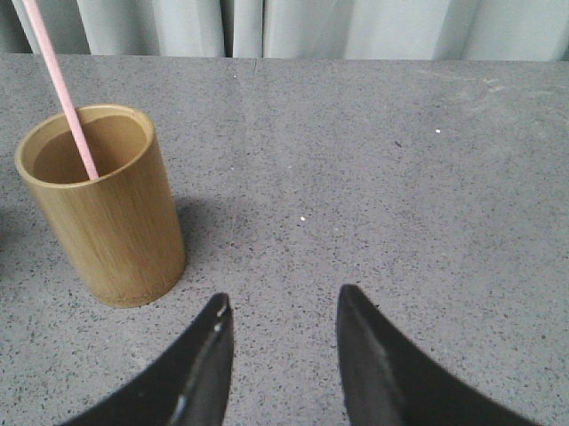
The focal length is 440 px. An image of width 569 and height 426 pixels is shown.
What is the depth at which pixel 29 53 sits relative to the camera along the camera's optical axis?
0.608 meters

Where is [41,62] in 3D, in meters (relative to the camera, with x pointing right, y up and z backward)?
(-0.324, 0.189, -0.595)

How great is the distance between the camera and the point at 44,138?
283mm

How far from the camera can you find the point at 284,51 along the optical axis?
1.984ft

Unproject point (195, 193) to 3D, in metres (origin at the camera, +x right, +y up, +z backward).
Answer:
(-0.083, 0.009, -0.421)

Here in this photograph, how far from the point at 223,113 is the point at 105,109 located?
22.9cm

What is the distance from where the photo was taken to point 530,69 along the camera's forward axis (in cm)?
59.0

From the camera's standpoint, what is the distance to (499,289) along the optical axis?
1.133 feet

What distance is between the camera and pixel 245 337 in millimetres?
316

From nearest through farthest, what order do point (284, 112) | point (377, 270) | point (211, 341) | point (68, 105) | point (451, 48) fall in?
point (211, 341) → point (68, 105) → point (377, 270) → point (284, 112) → point (451, 48)

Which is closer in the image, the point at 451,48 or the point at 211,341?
the point at 211,341

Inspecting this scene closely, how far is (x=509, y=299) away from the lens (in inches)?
13.37

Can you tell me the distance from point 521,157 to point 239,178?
11.59 inches

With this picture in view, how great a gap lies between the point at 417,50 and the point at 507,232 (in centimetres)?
32.4

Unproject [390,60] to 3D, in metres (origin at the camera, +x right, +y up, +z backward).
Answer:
(0.150, 0.195, -0.605)

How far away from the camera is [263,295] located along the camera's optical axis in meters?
0.340

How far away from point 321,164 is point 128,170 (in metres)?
0.238

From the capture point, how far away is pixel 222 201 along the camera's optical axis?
413 millimetres

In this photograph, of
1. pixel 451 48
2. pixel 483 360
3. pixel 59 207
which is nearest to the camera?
pixel 59 207

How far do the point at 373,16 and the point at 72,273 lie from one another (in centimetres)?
49.2

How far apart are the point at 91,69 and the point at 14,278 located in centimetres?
33.3

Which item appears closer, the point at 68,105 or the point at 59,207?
the point at 59,207

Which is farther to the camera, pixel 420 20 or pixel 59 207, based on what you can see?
pixel 420 20
